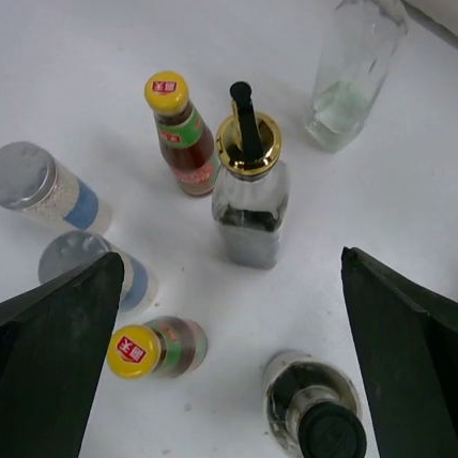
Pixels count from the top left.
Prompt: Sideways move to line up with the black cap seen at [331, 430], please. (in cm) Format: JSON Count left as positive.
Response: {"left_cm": -4.5}

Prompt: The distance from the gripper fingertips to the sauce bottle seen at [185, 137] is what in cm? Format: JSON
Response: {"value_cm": 23.2}

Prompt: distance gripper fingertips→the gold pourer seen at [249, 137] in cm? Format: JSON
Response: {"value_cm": 7.1}

